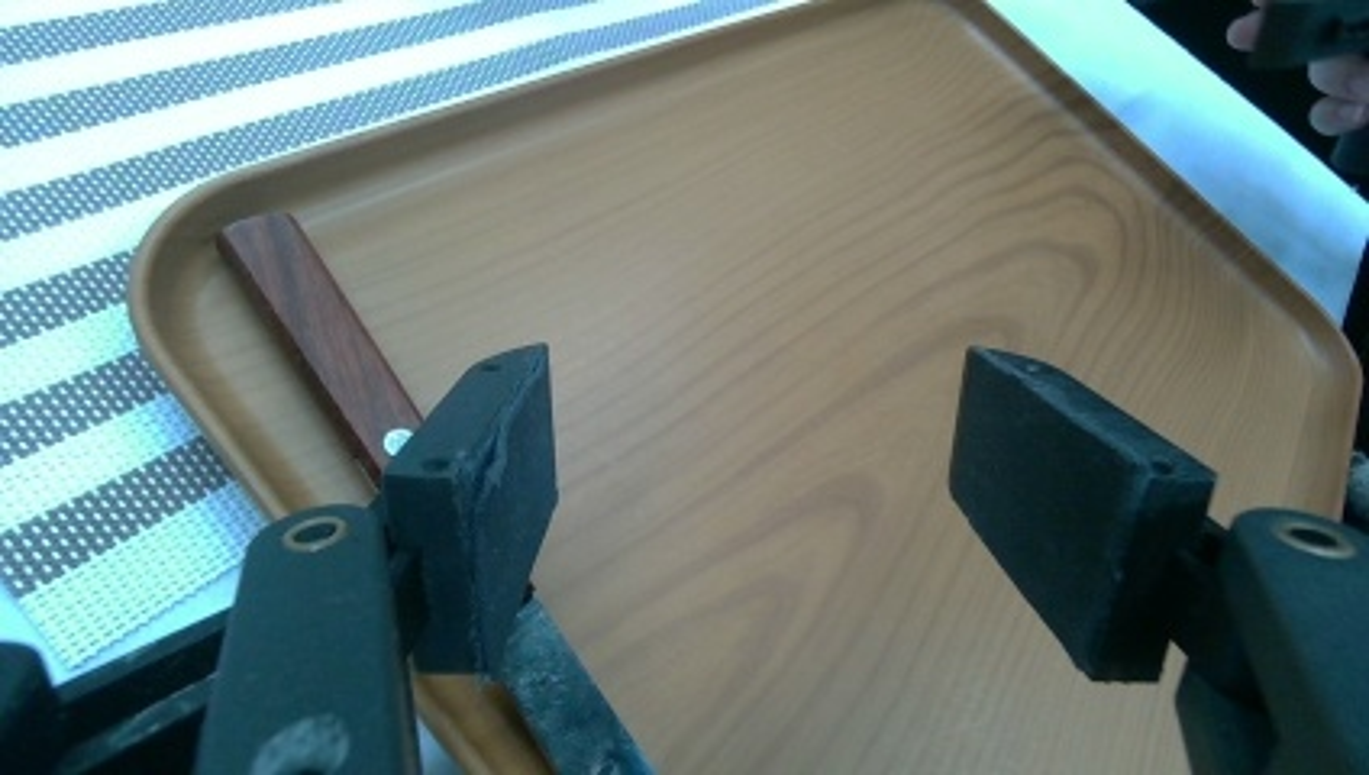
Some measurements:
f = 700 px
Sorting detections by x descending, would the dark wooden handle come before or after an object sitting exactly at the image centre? After
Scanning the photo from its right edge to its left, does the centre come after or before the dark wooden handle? Before
